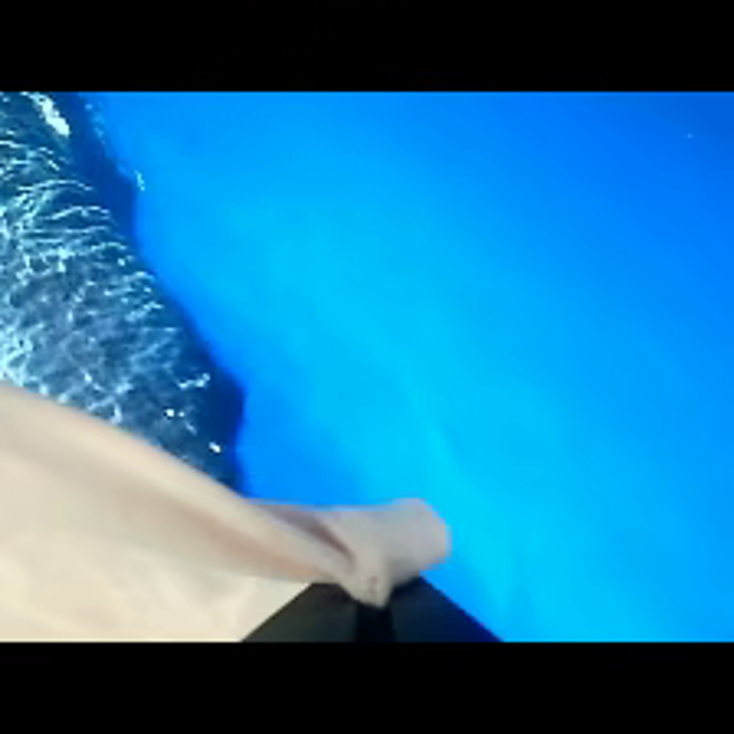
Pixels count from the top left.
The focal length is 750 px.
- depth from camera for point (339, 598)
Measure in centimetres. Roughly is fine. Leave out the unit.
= 13
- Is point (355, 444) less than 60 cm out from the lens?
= yes
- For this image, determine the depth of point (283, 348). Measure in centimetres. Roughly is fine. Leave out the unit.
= 29
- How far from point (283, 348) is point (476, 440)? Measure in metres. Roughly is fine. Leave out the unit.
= 0.08
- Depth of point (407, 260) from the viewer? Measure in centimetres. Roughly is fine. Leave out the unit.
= 30
